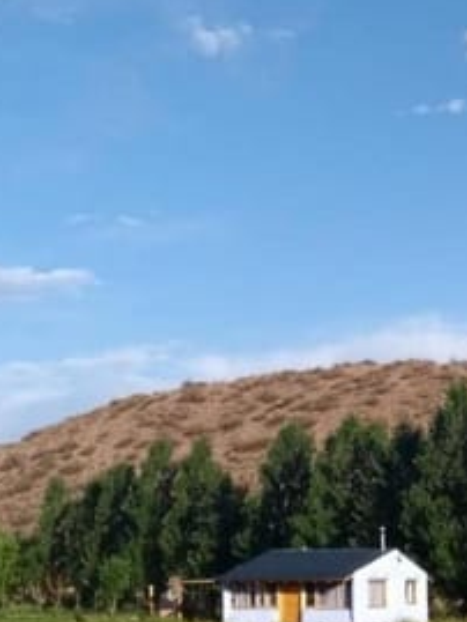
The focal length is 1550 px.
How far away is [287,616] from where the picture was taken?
205 feet

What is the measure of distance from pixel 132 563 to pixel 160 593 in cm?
240

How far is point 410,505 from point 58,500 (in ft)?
71.5

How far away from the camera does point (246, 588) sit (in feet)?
211

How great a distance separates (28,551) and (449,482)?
80.5 ft

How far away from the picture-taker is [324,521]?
68.6m

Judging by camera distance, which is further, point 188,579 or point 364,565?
point 188,579

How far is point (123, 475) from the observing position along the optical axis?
77283 millimetres

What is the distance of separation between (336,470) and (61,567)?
54.6ft

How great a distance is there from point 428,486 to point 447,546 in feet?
8.82

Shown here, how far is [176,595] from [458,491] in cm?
1754

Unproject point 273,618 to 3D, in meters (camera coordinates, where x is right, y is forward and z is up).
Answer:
(1.64, 62.76, -12.41)

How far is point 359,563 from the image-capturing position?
61.0m

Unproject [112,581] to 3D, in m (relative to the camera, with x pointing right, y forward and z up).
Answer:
(-5.61, 72.36, -12.55)

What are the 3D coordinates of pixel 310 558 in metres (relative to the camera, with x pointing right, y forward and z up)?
(3.18, 63.71, -10.15)

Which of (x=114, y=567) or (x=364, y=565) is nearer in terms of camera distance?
(x=364, y=565)

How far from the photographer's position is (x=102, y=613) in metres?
70.4

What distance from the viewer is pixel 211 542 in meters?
72.0

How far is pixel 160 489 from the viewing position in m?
75.8

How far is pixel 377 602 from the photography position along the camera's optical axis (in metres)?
60.9
